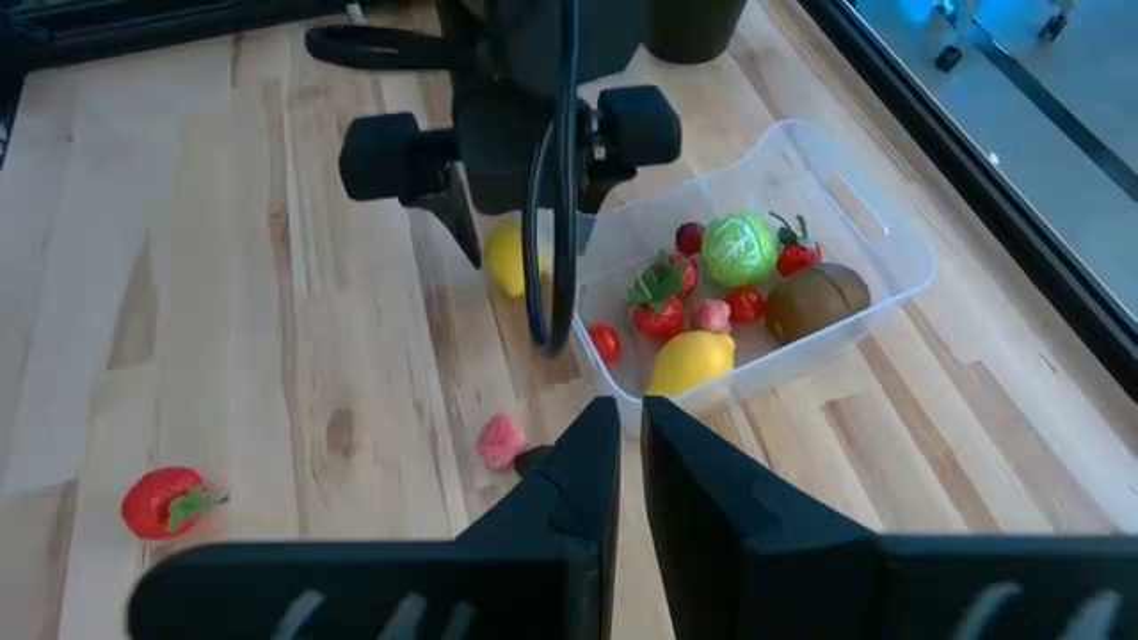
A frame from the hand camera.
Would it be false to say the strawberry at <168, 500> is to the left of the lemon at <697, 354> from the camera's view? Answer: No.
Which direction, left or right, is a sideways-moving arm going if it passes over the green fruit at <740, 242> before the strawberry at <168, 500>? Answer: Left.
